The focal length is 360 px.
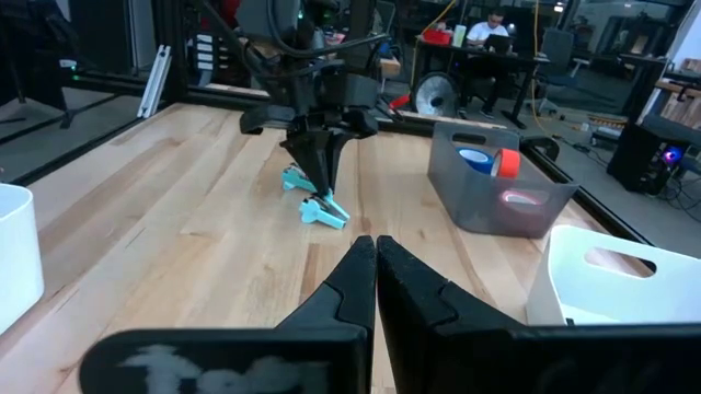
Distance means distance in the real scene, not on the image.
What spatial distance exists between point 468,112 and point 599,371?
3755 millimetres

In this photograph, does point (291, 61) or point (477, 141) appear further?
point (477, 141)

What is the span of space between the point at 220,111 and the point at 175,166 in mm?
261

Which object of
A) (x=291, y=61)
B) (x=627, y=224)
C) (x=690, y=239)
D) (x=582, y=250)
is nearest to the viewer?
(x=582, y=250)

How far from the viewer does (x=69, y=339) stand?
0.24 metres

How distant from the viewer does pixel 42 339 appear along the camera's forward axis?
0.24m

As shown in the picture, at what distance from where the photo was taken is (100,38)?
2768 mm

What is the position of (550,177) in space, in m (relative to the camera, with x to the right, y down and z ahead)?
(0.361, -0.034, 0.634)

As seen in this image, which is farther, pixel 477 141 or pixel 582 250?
pixel 477 141

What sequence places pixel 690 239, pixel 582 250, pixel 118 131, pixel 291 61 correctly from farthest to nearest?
1. pixel 690 239
2. pixel 118 131
3. pixel 291 61
4. pixel 582 250

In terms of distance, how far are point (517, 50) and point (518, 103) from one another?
0.49 metres

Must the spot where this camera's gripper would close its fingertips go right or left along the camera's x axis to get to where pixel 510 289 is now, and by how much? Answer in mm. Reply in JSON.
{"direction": "right", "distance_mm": 151}

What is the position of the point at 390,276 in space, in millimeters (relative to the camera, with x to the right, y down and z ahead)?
(10, 19, 84)

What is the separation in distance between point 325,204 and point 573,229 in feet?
0.81

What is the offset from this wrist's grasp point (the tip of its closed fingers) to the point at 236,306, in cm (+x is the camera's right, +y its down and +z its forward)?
(-10.1, 7.0, 17.8)

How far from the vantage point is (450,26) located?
132.25 inches

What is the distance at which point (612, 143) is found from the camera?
11.293 ft

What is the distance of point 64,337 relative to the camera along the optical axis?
242 mm

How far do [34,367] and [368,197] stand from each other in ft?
1.17

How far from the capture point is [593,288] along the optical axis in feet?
1.07

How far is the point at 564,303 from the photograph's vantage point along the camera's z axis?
0.34 m

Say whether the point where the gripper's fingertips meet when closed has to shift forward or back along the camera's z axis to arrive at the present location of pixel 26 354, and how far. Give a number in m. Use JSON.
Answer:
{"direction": "forward", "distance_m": 0.120}

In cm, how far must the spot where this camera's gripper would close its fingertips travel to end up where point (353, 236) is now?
28.6

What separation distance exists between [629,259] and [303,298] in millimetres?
398

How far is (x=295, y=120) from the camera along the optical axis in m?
0.39

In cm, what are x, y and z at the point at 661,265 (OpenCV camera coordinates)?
(26.6, 5.8, 30.0)

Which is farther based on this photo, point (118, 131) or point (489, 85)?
point (489, 85)
